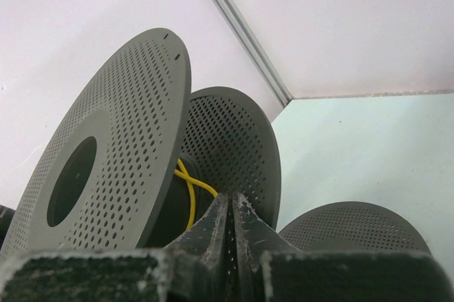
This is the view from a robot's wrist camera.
- Advance the TCP 1.4in along its approach direction: would it remain short of the dark grey perforated spool near (349, 226)?
- Yes.
- Horizontal alignment with the dark grey perforated spool near (349, 226) requires moving which way, left or right? Tell me briefly.
- Right.
